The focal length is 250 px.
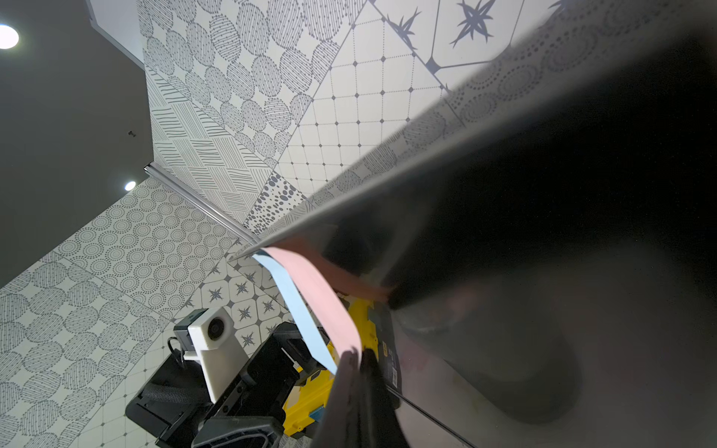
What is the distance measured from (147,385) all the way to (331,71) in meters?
0.45

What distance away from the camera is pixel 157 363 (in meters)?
0.71

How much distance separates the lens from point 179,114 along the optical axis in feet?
2.04

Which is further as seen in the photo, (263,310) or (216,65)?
(263,310)

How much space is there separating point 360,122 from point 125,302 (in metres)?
0.81

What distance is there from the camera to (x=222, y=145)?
0.64 m

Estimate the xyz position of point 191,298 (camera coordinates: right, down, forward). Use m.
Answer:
(-0.524, 0.235, 0.800)

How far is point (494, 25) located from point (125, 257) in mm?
1006

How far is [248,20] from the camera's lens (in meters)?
0.39

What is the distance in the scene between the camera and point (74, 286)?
0.66m

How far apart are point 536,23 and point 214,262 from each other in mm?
972

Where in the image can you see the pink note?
[314,299]

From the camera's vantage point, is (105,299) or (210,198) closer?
(105,299)

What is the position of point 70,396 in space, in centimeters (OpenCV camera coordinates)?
(-68.5, 39.8, 60.2)

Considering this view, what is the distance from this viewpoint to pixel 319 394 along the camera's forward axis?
67.3 centimetres

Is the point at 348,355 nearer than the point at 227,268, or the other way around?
the point at 348,355

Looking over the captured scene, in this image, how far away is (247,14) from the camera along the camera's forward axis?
38.8cm

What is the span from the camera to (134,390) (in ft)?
2.18
